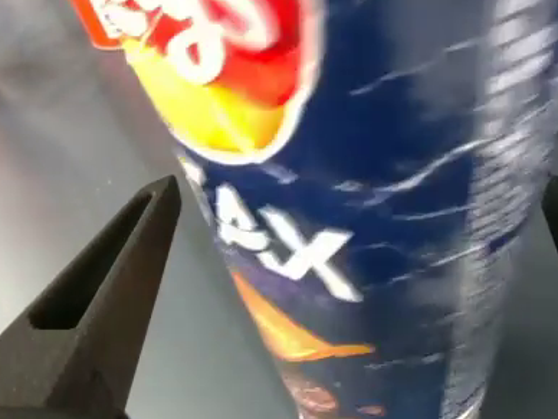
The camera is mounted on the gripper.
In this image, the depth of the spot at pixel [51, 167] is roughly 320 millimetres.
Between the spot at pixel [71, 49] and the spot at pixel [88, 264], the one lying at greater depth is the spot at pixel [71, 49].
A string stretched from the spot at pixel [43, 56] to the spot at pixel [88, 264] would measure 411 millimetres.
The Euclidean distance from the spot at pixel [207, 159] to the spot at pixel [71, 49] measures 435 millimetres.
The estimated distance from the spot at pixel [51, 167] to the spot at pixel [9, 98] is 117 millimetres.
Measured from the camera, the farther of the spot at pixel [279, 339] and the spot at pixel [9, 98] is the spot at pixel [9, 98].
